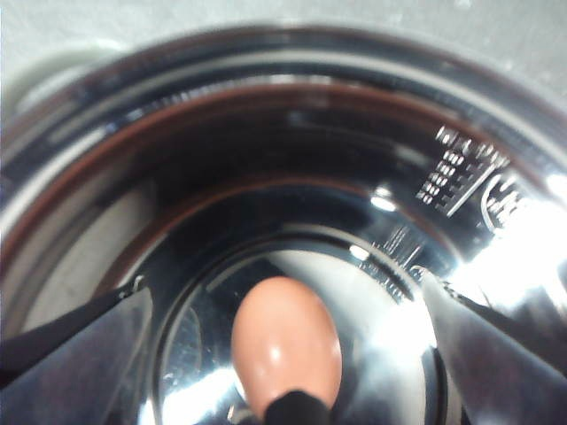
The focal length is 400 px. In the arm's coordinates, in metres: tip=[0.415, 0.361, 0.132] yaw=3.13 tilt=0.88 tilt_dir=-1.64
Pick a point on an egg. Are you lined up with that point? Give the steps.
Egg: pixel (285, 340)
Going straight down, the gripper lands at: (286, 304)
Gap right in the picture ≈ -0.001 m
Gap up in the picture ≈ -0.014 m
Picture right, in the arm's axes = (cos(yaw), sin(yaw)) = (cos(3.13), sin(3.13)) = (-1.000, 0.012)
Picture up, in the arm's axes = (-sin(yaw), cos(yaw)) = (-0.012, -1.000)
Move = gap right × picture right + gap up × picture up = -0.001 × (-1.000, 0.012) + (-0.014) × (-0.012, -1.000) = (0.001, 0.014) m
New position = tip + move = (0.415, 0.361) + (0.001, 0.014) = (0.416, 0.375) m
Length of the move = √(0.001² + 0.014²) = 0.014 m
Lined up (within 0.02 m)? 0.014 < 0.02, so yes
